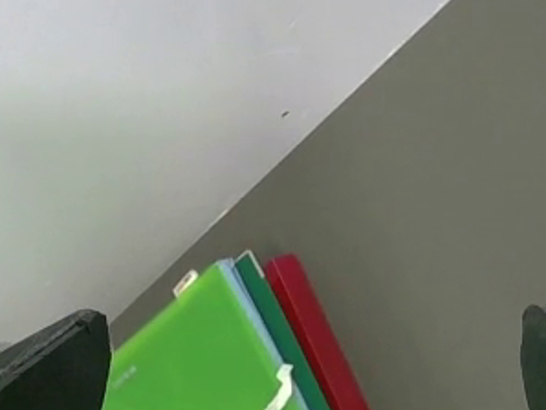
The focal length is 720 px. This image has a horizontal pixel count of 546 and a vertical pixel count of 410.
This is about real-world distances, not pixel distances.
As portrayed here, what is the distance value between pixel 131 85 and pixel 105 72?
0.85 inches

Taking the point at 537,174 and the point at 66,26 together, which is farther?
the point at 537,174

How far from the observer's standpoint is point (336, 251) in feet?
1.828

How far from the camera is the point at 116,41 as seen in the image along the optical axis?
0.456 meters

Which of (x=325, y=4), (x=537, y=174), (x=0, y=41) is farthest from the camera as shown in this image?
(x=325, y=4)

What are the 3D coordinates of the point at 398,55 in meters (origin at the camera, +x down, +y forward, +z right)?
(-0.117, 0.562, 0.099)

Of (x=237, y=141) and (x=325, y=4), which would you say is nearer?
(x=325, y=4)

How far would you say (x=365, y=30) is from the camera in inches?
21.01

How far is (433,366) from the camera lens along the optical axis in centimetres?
48.4

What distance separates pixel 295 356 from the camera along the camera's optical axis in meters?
0.498

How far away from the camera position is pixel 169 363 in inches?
21.62

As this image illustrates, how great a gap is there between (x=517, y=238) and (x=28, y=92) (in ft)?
1.082

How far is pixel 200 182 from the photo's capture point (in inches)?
23.43

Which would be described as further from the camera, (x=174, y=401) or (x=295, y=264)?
(x=295, y=264)

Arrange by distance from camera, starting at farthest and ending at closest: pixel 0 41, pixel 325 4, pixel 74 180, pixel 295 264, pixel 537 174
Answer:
1. pixel 295 264
2. pixel 74 180
3. pixel 325 4
4. pixel 537 174
5. pixel 0 41

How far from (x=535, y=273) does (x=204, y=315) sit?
24.2 centimetres

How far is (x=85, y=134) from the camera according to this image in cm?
50.5

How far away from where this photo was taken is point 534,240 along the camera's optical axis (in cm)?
46.0

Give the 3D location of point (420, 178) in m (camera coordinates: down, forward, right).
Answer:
(-0.019, 0.524, 0.109)

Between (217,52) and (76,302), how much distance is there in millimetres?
290

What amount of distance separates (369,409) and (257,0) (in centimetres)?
29.3

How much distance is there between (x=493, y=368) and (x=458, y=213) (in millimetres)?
110

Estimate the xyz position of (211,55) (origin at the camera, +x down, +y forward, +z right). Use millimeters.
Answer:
(-101, 495, -41)
